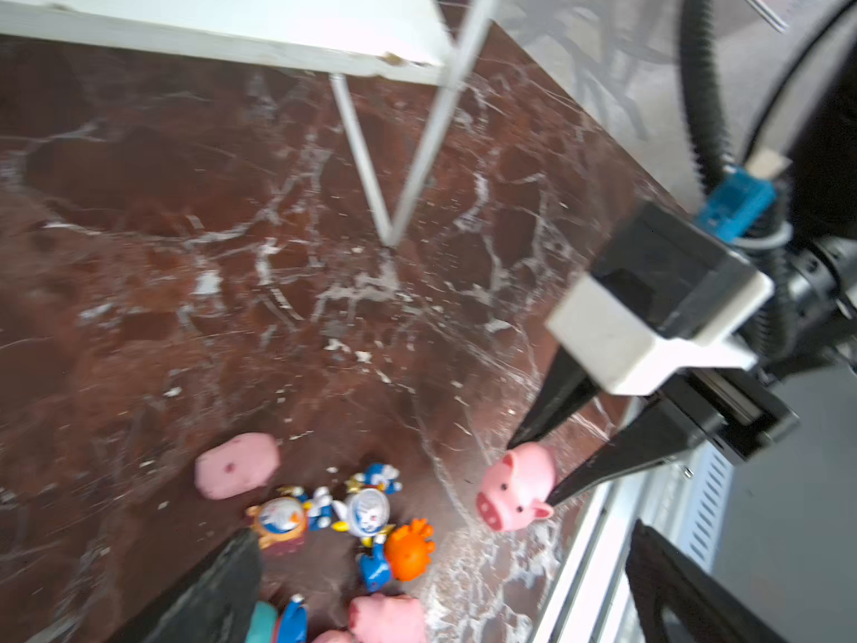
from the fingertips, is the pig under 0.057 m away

no

